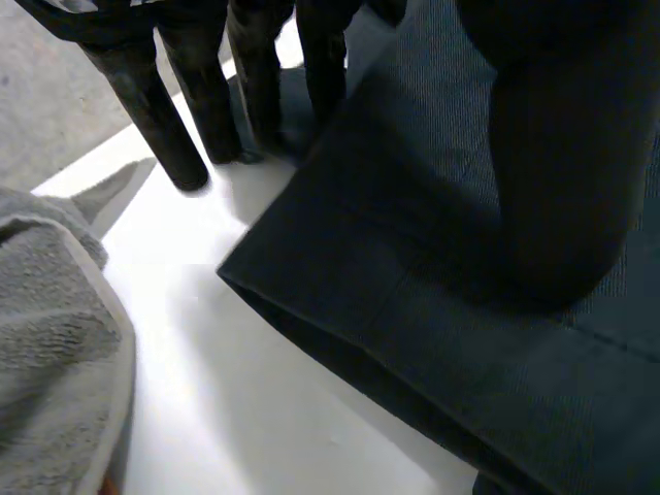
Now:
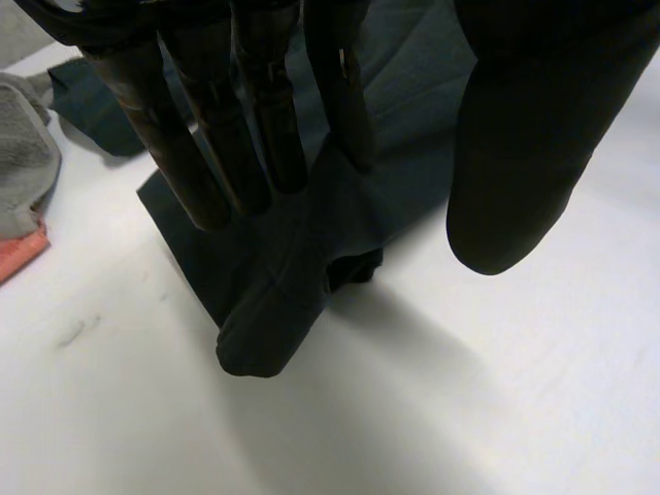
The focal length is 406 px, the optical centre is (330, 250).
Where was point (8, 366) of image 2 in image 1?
out of view
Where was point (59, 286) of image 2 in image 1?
out of view
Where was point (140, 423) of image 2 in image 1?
out of view
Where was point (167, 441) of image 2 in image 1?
out of view
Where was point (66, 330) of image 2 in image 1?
out of view
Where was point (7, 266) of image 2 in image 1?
out of view
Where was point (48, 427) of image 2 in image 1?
out of view
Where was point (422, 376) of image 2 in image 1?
out of view
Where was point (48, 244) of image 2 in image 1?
out of view
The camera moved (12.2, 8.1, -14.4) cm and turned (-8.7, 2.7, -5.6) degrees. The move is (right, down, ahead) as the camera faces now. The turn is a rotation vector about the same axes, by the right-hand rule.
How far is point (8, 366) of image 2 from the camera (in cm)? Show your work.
In image 1: out of view, so can't triangulate
Depth ≈ 21.0 cm
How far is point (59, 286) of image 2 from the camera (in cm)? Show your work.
In image 1: out of view, so can't triangulate
Depth ≈ 24.4 cm
